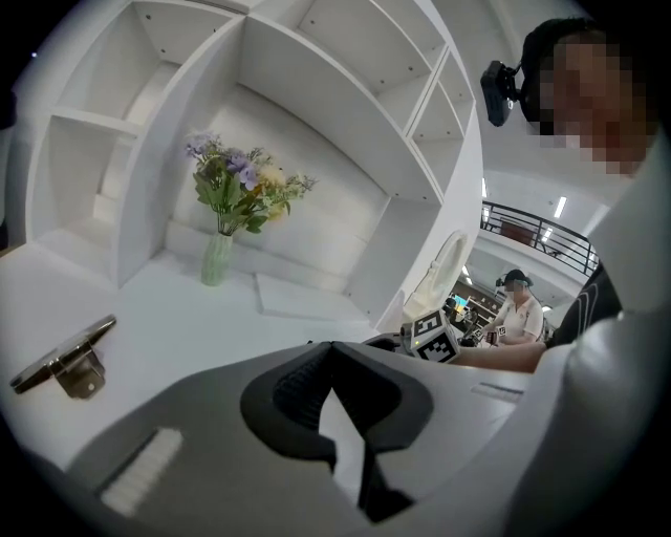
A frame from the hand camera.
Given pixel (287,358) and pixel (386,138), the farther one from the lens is pixel (386,138).
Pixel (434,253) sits 111.1 cm from the camera.
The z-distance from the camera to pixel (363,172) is 54.0 cm.
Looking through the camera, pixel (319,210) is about 51.9 cm away.
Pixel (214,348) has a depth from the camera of 19.2 cm.
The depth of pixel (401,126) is 29.0 cm.
